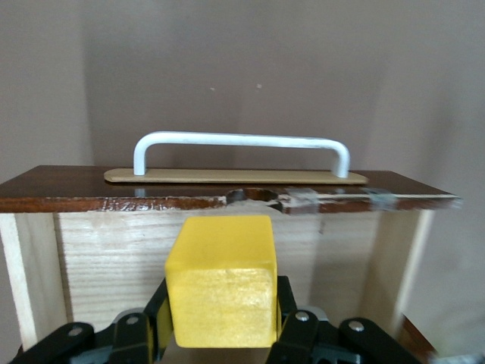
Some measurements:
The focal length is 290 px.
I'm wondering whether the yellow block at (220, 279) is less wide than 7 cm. Yes
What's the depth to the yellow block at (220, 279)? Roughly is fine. About 13 cm
